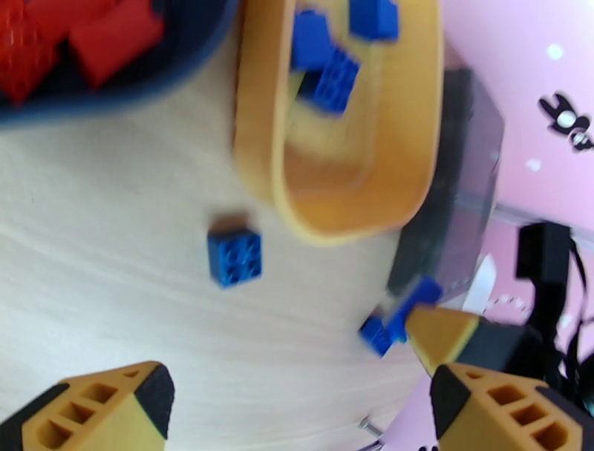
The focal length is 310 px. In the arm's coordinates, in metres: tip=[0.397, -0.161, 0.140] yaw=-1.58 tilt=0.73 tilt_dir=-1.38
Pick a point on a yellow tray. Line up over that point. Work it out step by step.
Yellow tray: pixel (349, 177)
Spot straight below the gripper: (164, 254)
Gap right in the image: about 0.162 m
Gap up in the image: about 0.030 m
Image right, in the arm's axes = (cos(yaw), sin(yaw)) = (cos(-1.58), sin(-1.58)) = (-0.009, -1.000)
Image up, in the arm's axes = (-sin(yaw), cos(yaw)) = (1.000, -0.009)
Move = gap right * image right + gap up * image up = 0.162 * (-0.009, -1.000) + 0.030 * (1.000, -0.009) = (0.029, -0.162) m
Goal = tip + move = (0.397, -0.161) + (0.029, -0.162) = (0.426, -0.323) m
Distance to move = sqrt(0.029^2 + (-0.162)^2) = 0.165 m
Lined up already (within 0.02 m)? 0.165 >= 0.02, so no
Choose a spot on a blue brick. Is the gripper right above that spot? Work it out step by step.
Blue brick: pixel (327, 88)
Spot straight below the gripper: (164, 254)
Gap right in the image: about 0.114 m
Gap up in the image: about 0.102 m
Image right, in the arm's axes = (cos(yaw), sin(yaw)) = (cos(-1.58), sin(-1.58)) = (-0.009, -1.000)
Image up, in the arm's axes = (-sin(yaw), cos(yaw)) = (1.000, -0.009)
Move = gap right * image right + gap up * image up = 0.114 * (-0.009, -1.000) + 0.102 * (1.000, -0.009) = (0.101, -0.115) m
Goal = tip + move = (0.397, -0.161) + (0.101, -0.115) = (0.498, -0.276) m
Distance to move = sqrt(0.101^2 + (-0.115)^2) = 0.153 m
Lined up (within 0.02 m)? 0.153 >= 0.02, so no
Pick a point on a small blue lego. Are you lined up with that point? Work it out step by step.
Small blue lego: pixel (234, 251)
Spot straight below the gripper: (164, 254)
Gap right in the image: about 0.040 m
Gap up in the image: about -0.001 m
Image right, in the arm's axes = (cos(yaw), sin(yaw)) = (cos(-1.58), sin(-1.58)) = (-0.009, -1.000)
Image up, in the arm's axes = (-sin(yaw), cos(yaw)) = (1.000, -0.009)
Move = gap right * image right + gap up * image up = 0.040 * (-0.009, -1.000) + (-0.001) * (1.000, -0.009) = (-0.001, -0.040) m
Goal = tip + move = (0.397, -0.161) + (-0.001, -0.040) = (0.396, -0.201) m
Distance to move = sqrt((-0.001)^2 + (-0.040)^2) = 0.040 m
Lined up (within 0.02 m)? 0.040 >= 0.02, so no
